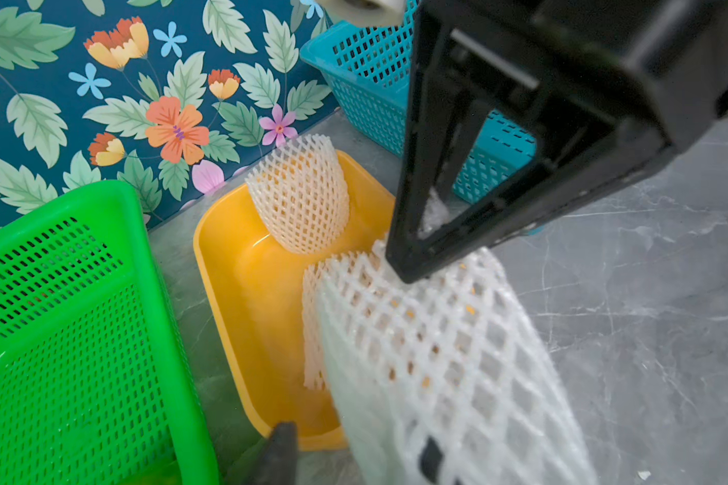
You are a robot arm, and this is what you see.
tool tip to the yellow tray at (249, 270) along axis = 9.6 inches
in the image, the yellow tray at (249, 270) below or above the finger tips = above
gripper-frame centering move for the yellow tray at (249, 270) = 4.3 inches left, 3.8 inches down
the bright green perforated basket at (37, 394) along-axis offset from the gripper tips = 6.5 inches
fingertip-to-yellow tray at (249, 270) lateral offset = 4.3 inches left
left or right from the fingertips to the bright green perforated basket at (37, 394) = left
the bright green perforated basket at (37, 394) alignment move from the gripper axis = 11.7 inches left, 6.9 inches down
